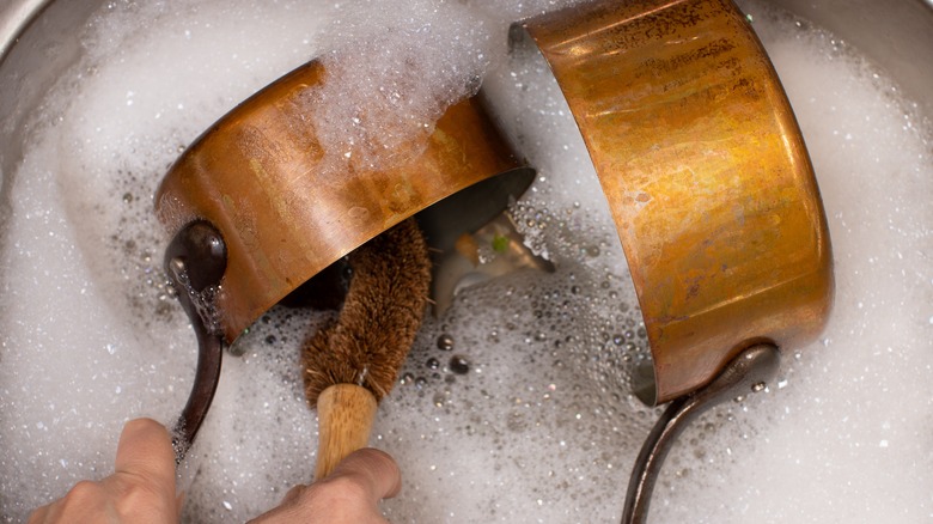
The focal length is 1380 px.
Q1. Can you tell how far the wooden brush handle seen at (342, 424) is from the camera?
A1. About 21.3 inches

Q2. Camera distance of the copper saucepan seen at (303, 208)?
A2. About 19.7 inches

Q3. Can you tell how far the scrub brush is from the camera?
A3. About 22.0 inches

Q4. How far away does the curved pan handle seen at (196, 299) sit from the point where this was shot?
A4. About 20.7 inches

